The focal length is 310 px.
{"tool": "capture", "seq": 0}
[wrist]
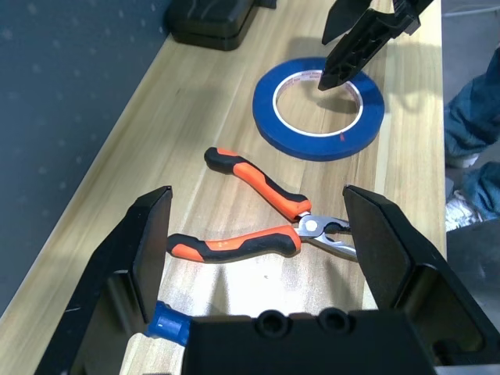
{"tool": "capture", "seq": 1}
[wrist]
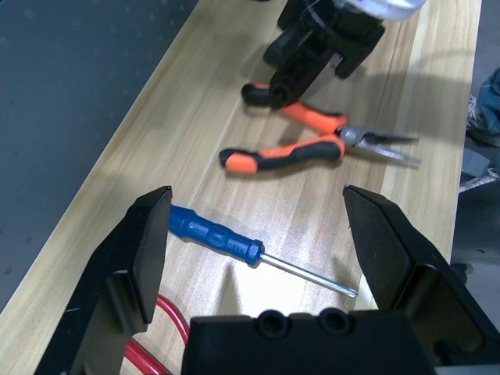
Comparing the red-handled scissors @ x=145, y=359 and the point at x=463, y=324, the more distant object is the red-handled scissors @ x=145, y=359.
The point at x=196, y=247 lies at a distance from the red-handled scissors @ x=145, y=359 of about 3.5 inches.
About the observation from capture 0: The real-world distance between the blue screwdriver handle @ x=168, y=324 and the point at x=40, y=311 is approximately 4.3 inches.
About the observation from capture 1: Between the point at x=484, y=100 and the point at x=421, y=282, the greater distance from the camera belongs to the point at x=484, y=100.
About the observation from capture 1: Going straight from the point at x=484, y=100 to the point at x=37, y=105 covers 53.0 inches.
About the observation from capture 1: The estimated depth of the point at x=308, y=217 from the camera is 10.3 inches.
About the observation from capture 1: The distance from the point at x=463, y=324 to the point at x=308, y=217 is 7.5 inches.
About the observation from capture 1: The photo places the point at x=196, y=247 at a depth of 10.1 inches.
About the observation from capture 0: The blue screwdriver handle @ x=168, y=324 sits 7.9 inches from the camera.
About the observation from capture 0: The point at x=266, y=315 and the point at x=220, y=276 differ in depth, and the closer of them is the point at x=266, y=315.
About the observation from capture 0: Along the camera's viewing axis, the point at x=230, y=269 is 9.6 inches out.
